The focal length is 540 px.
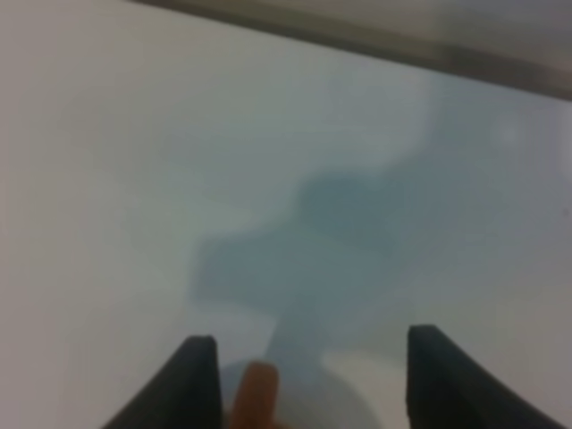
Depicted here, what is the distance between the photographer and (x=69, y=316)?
0.22 meters

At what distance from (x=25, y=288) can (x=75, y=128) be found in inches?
2.67

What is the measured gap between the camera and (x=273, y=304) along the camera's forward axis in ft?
0.72

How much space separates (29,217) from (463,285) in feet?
0.59

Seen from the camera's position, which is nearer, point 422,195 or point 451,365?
point 451,365

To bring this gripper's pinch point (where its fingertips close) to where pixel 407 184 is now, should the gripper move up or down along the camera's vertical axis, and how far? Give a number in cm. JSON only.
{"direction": "up", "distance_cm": 4.3}

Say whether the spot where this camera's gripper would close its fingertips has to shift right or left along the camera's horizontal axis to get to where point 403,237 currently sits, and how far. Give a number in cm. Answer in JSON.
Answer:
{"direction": "right", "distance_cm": 4.6}

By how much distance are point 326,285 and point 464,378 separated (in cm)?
13.1

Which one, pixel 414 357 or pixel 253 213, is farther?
pixel 253 213

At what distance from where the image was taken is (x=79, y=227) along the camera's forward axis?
0.729 feet

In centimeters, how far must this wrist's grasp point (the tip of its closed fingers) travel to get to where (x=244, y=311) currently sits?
10.1

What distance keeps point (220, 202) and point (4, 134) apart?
93 millimetres

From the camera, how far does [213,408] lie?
4.32 inches

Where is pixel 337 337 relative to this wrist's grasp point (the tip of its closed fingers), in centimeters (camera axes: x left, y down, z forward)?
(-1.7, 1.9, 9.8)

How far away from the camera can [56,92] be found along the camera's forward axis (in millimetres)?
229

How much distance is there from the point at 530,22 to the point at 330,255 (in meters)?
0.15

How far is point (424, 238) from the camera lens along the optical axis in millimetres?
226

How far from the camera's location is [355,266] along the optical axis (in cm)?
22.3

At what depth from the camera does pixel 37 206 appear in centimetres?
22.3

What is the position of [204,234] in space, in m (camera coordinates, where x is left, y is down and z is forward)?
(0.034, 0.008, 0.223)

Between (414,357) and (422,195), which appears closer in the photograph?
(414,357)

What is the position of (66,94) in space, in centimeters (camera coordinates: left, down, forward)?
(9.2, -5.1, 22.9)

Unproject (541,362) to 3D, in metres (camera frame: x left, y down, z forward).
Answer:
(-0.102, 0.059, 0.220)

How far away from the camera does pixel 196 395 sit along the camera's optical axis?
96mm

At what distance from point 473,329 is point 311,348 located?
0.07 meters
